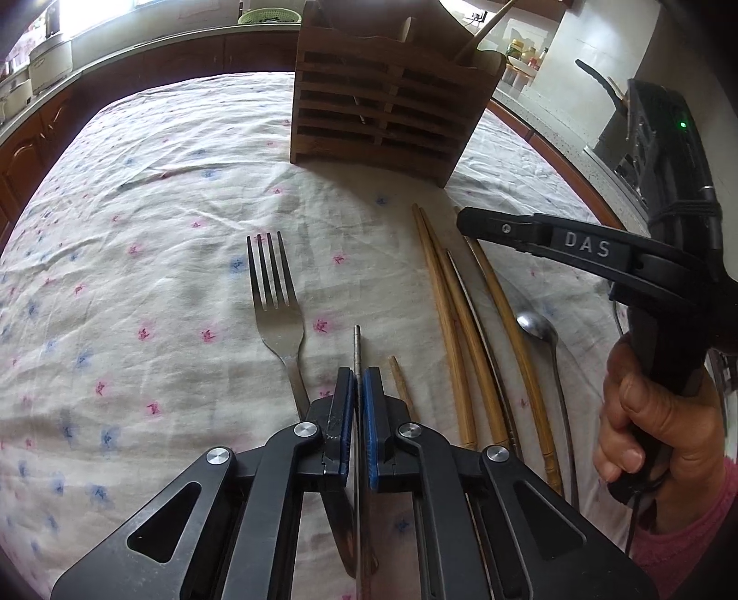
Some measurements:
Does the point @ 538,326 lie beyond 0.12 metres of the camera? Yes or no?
yes
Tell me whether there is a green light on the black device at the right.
Yes, a small green light.
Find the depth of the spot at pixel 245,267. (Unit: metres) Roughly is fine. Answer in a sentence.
It's roughly 0.15 metres from the lens.
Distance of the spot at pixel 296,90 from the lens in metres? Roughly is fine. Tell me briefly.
Somewhere near 0.16 metres.
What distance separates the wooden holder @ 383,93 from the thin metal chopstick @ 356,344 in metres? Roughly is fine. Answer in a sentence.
I'd say 0.17 metres.
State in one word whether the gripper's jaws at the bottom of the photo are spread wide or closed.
Closed
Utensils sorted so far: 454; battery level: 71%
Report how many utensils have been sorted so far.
454 utensils
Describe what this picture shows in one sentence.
A black gripper closes on a thin metal stick above a flower-patterned tablecloth laid with a fork, a spoon and several chopsticks, while a hand holds another black device on the right.
